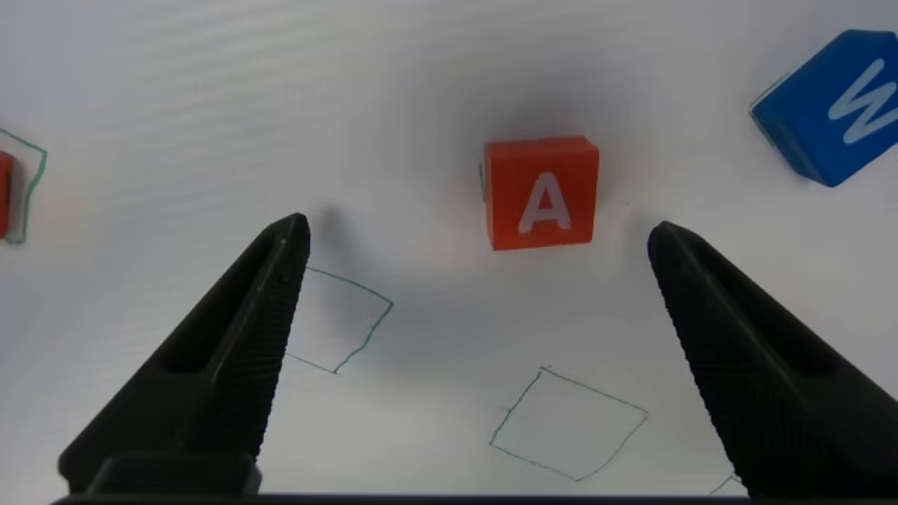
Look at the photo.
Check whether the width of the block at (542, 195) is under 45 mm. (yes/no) yes
